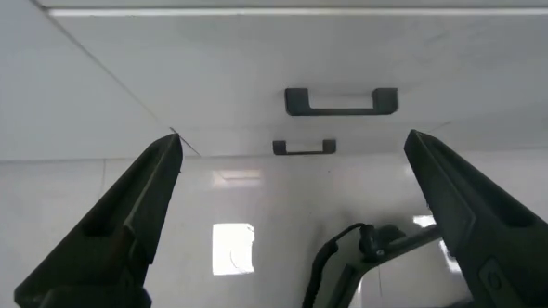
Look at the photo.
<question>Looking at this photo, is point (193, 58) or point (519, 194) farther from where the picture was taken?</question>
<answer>Point (519, 194)</answer>
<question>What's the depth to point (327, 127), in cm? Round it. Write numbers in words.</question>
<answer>Forty-one centimetres</answer>
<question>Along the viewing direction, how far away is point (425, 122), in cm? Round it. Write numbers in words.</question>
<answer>Forty centimetres</answer>
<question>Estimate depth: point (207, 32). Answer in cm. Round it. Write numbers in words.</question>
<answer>Eighteen centimetres</answer>
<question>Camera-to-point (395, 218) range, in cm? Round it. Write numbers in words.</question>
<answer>Sixty-one centimetres</answer>
